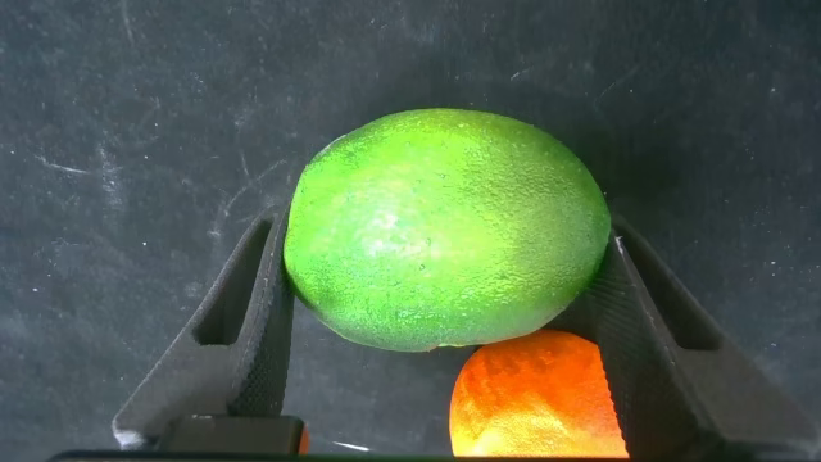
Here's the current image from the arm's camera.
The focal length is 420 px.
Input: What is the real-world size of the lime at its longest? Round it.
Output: Roughly 8 centimeters.
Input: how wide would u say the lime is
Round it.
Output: Approximately 5 centimeters.
